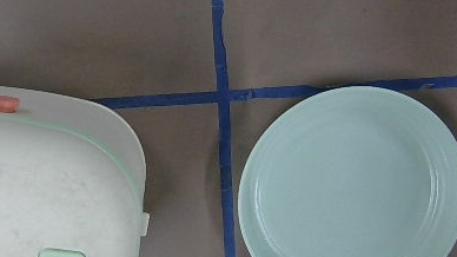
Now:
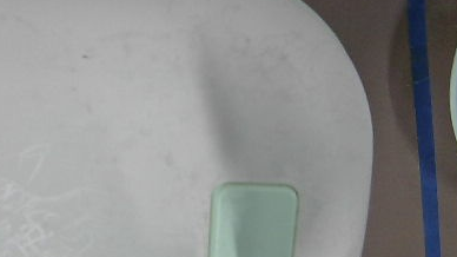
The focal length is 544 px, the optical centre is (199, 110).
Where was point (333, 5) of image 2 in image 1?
[170, 132]
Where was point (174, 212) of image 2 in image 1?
out of view
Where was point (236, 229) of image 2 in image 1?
out of view
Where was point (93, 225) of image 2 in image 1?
out of view
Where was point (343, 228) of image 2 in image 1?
out of view
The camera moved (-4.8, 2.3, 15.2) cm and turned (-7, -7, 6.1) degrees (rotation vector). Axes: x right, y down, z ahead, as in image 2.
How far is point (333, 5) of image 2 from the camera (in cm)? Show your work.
In image 1: (170, 132)
Lens distortion: small
With the camera's turn undone = (170, 132) rotated by (7, 7, -6.1) degrees = (235, 65)
Shift in x = 235 − 333 = -98 px
Pixels from centre = 235 − 199 = 36 px
Depth = (focal length × move right − pixels from centre × move ahead) ÷ shift = (544 × (-4.8) − 36 × 15.2) ÷ (-98) = (-2611.2 − 547.2) ÷ (-98) = -3158.4 ÷ (-98) = 32.2 cm
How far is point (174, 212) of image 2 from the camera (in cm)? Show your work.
In image 1: out of view, so can't triangulate
Depth by eye ≈ 16.3 cm
